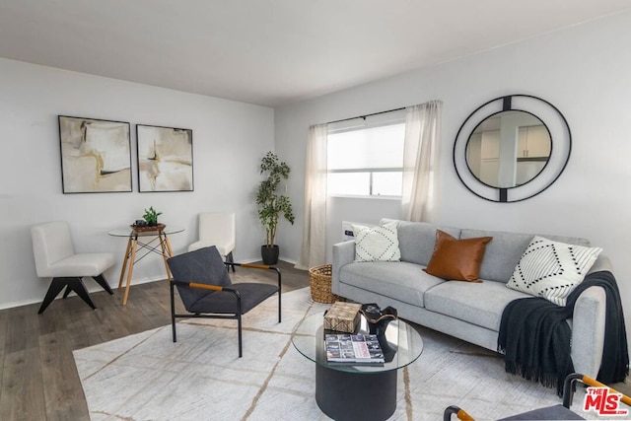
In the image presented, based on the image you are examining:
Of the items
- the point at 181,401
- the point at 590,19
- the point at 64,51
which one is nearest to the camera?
the point at 181,401

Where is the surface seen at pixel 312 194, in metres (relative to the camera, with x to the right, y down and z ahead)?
(-0.05, -0.23, 4.87)

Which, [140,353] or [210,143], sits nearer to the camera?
[140,353]

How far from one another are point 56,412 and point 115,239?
2598mm

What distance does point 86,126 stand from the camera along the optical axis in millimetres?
3807

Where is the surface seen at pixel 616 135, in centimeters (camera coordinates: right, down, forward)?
(220, -55, 246)

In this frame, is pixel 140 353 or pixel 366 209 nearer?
pixel 140 353

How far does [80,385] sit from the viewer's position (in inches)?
84.5

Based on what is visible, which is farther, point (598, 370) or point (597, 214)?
point (597, 214)

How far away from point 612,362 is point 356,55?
9.94ft

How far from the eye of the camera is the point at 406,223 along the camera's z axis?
3514 mm

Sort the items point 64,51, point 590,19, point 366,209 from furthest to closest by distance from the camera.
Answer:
1. point 366,209
2. point 64,51
3. point 590,19

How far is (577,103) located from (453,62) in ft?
3.80

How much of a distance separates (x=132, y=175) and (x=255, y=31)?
2.55 metres

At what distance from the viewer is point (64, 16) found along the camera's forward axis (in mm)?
2475

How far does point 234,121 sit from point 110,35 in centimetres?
234

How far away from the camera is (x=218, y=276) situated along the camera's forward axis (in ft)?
9.75

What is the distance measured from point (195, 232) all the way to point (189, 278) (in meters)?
2.25

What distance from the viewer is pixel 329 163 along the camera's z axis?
4816 millimetres

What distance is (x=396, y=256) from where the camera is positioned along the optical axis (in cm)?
336

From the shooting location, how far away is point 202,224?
4.69 m

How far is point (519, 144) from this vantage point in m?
2.93

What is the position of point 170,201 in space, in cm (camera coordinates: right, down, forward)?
(-196, -12, 453)
